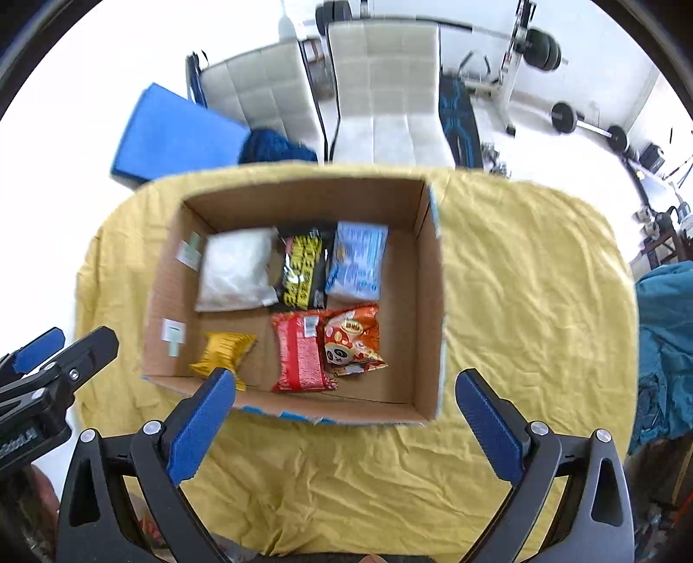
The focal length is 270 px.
### How far is the point at 522,312 to the point at 291,456?
a. 20.8 inches
b. 14.5 inches
b. 14.5 inches

### Could you work out the distance between the point at 550,253 and the point at 546,224?
a. 4.5 inches
b. 1.0 inches
c. 9.7 inches
d. 2.1 inches
d. 2.1 inches

### Is it more than 30 inches from the camera to the point at 546,224?
a. No
b. Yes
a. No

